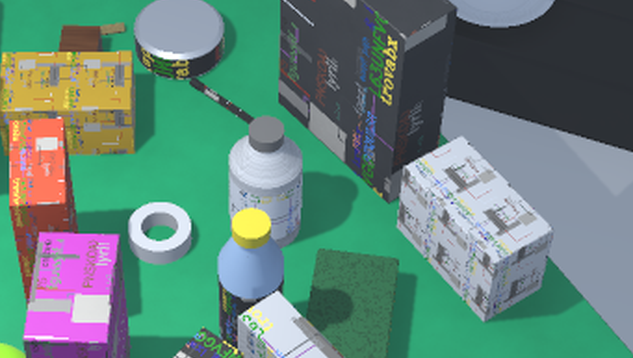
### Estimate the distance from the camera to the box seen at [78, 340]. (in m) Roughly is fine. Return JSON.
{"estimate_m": 1.2}

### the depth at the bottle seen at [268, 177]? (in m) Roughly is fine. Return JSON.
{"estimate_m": 1.4}

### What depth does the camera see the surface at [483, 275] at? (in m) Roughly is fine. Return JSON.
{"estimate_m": 1.4}

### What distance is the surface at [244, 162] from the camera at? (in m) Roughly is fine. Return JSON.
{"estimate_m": 1.4}

